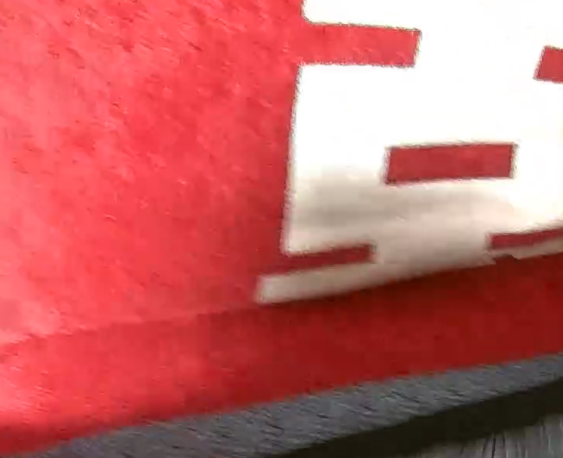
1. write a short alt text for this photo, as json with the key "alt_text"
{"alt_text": "close-up of red fabric with a blocky white design, lying above a grey surface"}
2. Looking at this photo, is the spot at pixel (303, 411) farther from the camera than the spot at pixel (501, 180)? Yes or no?
No.
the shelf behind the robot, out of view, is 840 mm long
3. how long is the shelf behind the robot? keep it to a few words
840 mm
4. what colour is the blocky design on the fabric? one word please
white
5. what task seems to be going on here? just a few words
maybe handling or folding fabric
